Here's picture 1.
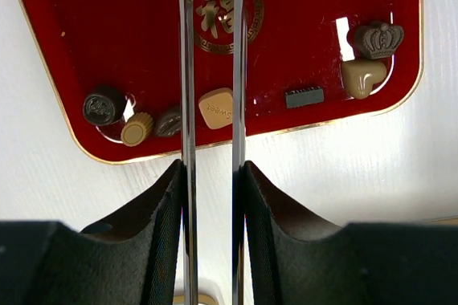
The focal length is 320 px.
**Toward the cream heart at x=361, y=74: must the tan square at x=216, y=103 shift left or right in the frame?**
right

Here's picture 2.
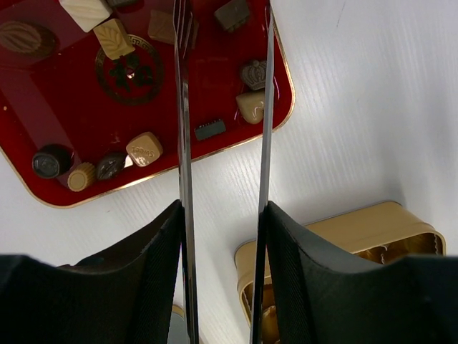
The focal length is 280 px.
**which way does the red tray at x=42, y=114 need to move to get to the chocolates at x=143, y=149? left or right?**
right

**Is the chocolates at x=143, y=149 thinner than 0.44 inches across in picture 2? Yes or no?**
no

